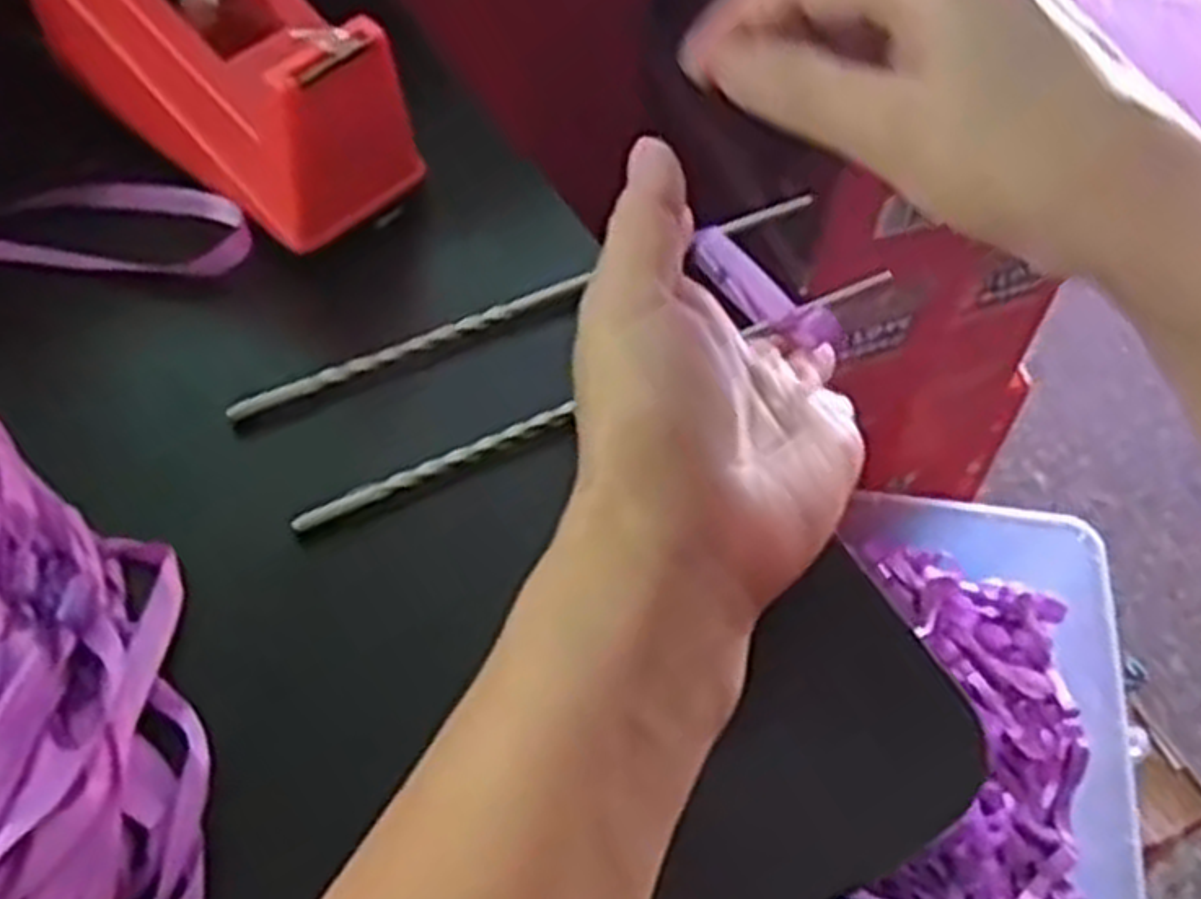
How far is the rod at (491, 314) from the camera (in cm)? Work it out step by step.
Endpoints: (228, 418), (812, 196)
True size ≈ 21.8 cm
Apparent size = √((812 − 228)² + (418 − 196)²) = 625 px
Focal length ≈ 1250 px
Depth = focal length × true size / apparent size = 1250 × 21.8 / 625 = 43.6 cm
